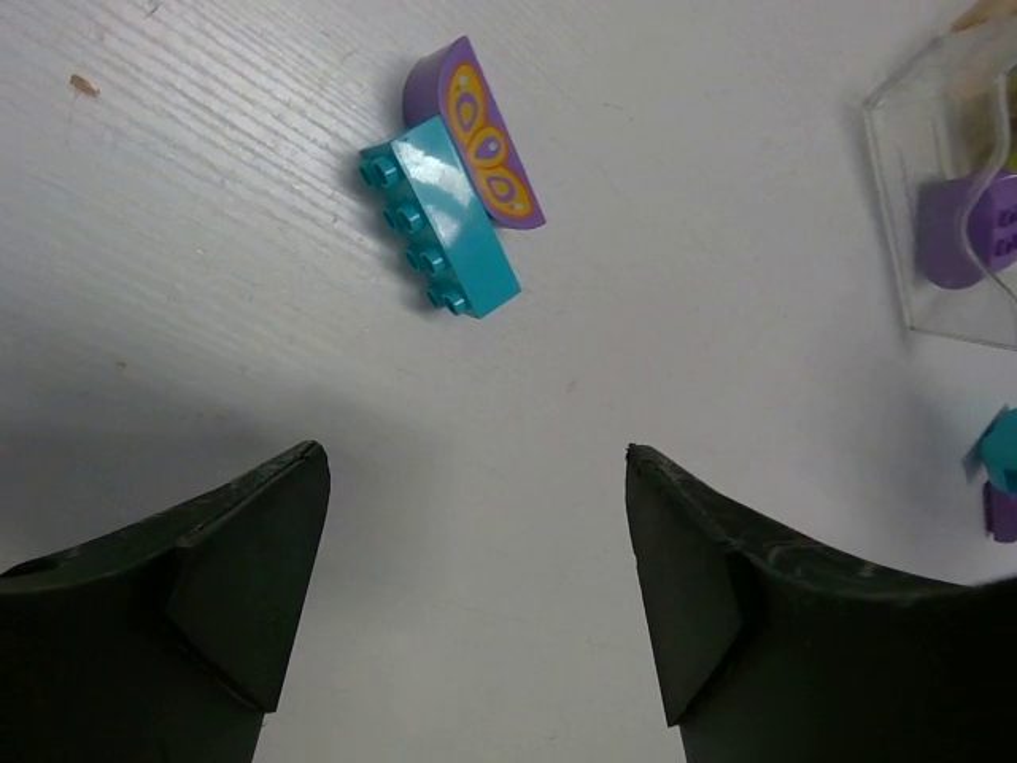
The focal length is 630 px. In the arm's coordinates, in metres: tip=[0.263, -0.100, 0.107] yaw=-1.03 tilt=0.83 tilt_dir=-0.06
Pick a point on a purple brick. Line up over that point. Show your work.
Purple brick: at (944, 263)
Spot straight below the gripper: (350, 383)
Gap right in the image ~ 0.346 m
Gap up in the image ~ 0.038 m
Image right, in the arm's axes = (cos(yaw), sin(yaw)) = (cos(-1.03), sin(-1.03)) = (0.515, -0.857)
Image up, in the arm's axes = (-sin(yaw), cos(yaw)) = (0.857, 0.515)
Move = gap right * image right + gap up * image up = 0.346 * (0.515, -0.857) + 0.038 * (0.857, 0.515) = (0.211, -0.277) m
New position = tip + move = (0.263, -0.100) + (0.211, -0.277) = (0.474, -0.377) m
Distance to move = sqrt(0.211**2 + (-0.277)**2) = 0.348 m
Lined up already (within 0.02 m)? 0.348 >= 0.02, so no
